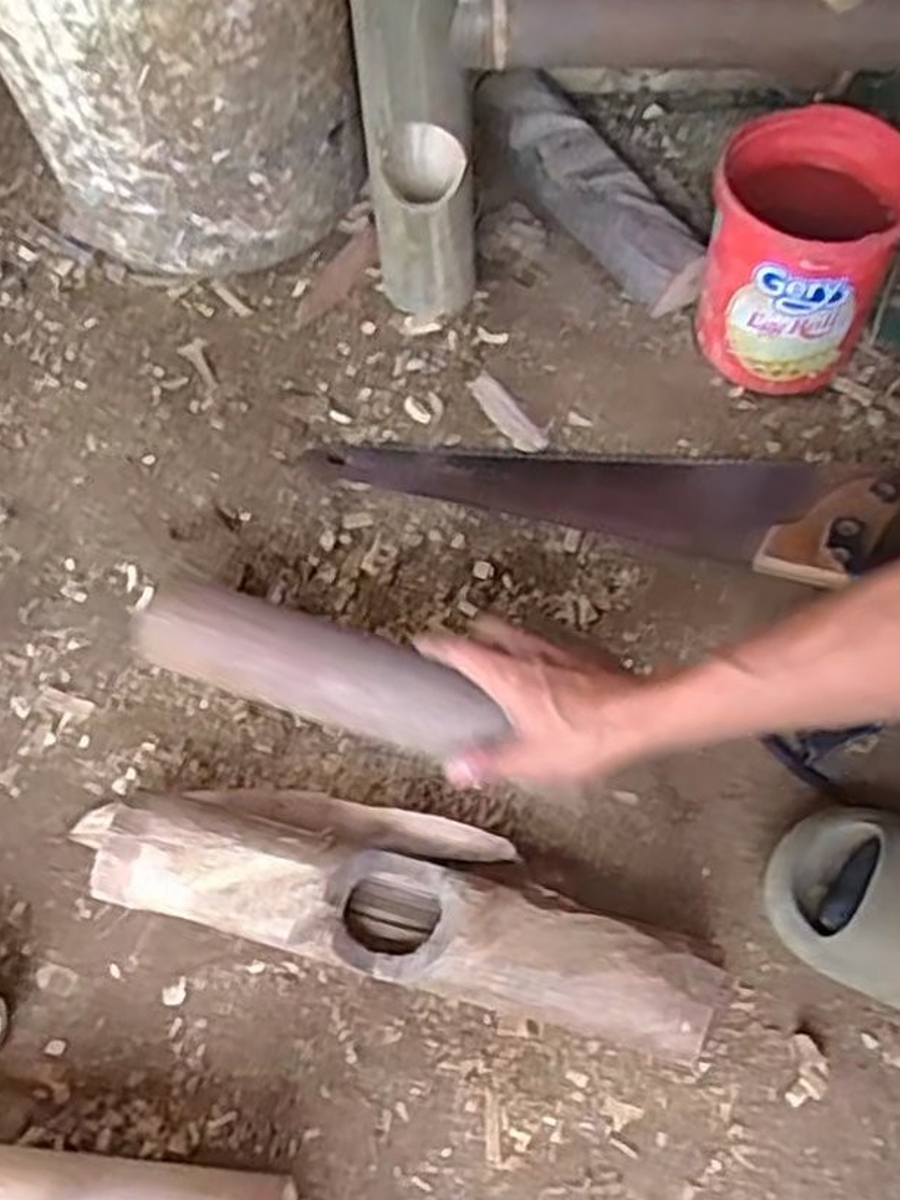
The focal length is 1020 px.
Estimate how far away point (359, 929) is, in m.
0.592
